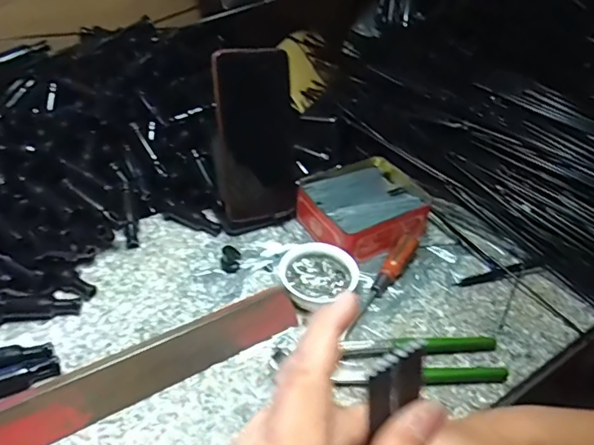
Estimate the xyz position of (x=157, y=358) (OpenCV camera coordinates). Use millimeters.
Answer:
(-109, 107, 398)

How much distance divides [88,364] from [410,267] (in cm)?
31.3

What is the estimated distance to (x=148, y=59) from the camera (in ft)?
1.940

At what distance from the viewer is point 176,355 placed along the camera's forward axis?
1.322 feet

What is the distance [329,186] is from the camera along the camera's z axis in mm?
554

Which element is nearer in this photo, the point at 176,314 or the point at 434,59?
the point at 176,314

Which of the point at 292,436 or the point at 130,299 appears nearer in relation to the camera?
the point at 292,436

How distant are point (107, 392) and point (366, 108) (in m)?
0.433

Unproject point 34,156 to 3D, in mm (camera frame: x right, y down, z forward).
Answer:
(-252, -64, 493)

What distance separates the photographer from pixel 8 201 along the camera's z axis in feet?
1.507

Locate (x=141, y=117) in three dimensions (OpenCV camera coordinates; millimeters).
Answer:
(-172, -116, 560)

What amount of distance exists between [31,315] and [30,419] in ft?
0.342

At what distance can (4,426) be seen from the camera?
0.347 metres

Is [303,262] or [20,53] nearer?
[303,262]

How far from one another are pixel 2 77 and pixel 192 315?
38.8 centimetres

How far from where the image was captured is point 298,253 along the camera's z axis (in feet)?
1.625

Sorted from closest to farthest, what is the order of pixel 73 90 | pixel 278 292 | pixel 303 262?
pixel 278 292
pixel 303 262
pixel 73 90

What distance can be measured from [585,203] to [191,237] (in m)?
0.417

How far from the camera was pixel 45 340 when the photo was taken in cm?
42.4

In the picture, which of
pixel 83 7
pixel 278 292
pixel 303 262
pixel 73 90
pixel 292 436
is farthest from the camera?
pixel 83 7

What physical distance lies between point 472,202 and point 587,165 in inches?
4.97

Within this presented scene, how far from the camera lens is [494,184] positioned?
53.8 cm

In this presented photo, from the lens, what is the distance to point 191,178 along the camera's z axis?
547 millimetres
